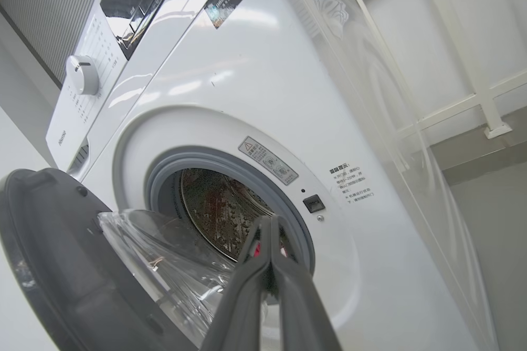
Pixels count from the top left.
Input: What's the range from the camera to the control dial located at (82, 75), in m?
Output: 0.35 meters or so.
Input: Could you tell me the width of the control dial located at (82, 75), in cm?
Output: 5 centimeters, roughly.
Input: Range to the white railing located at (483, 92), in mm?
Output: 812 millimeters or so.
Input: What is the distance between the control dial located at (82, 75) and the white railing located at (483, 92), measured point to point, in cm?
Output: My estimate is 108 centimeters.
